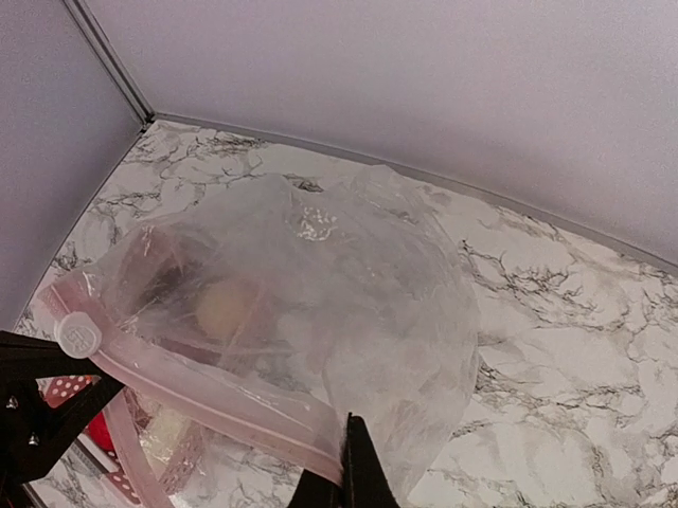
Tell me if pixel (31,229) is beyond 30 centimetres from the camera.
yes

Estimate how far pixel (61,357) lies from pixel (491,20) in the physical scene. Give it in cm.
41.7 centimetres

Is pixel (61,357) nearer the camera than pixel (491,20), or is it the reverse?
pixel (61,357)

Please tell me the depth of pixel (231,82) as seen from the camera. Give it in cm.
53.7 centimetres

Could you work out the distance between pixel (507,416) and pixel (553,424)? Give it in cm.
5.8 centimetres

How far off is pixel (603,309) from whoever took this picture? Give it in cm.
36.6 centimetres

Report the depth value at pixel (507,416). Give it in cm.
33.7 centimetres

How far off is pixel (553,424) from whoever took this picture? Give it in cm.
32.1 centimetres

